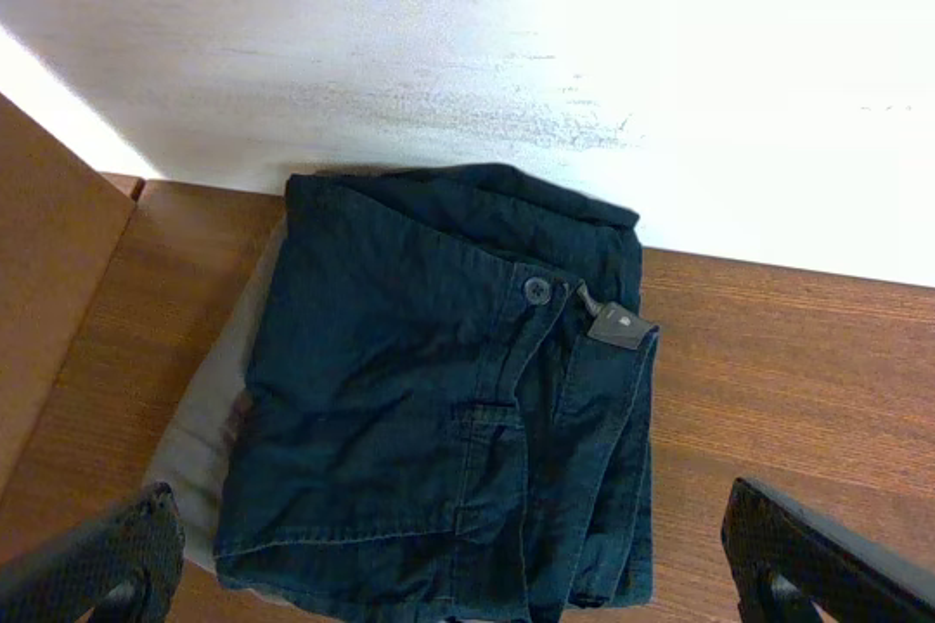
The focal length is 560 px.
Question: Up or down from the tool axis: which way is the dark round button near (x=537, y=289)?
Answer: To aim directly at the dark round button near (x=537, y=289), the end effector must shift, in its own frame, down.

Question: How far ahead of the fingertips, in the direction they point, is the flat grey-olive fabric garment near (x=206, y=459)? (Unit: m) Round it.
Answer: Looks like 0.22 m.

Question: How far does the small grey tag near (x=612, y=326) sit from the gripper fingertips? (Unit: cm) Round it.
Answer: Around 26 cm to the small grey tag near (x=612, y=326).

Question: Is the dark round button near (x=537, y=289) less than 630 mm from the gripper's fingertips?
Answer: Yes.

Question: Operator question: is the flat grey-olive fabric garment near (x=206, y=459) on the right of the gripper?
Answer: No.

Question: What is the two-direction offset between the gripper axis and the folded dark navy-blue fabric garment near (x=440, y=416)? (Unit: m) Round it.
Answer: The in-plane displacement from the gripper axis to the folded dark navy-blue fabric garment near (x=440, y=416) amounts to 0.01 m left and 0.13 m down.

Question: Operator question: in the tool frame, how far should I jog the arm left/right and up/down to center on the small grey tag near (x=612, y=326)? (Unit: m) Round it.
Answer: To line the gripper up with the small grey tag near (x=612, y=326) in its own frame, it should move 0.09 m right and 0.08 m down.

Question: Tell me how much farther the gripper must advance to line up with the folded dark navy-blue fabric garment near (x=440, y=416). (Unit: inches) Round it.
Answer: The folded dark navy-blue fabric garment near (x=440, y=416): 8 in.

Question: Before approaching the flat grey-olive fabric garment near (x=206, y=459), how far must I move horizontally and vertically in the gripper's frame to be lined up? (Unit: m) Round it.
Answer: The in-plane displacement from the gripper axis to the flat grey-olive fabric garment near (x=206, y=459) amounts to 0.17 m left and 0.18 m down.

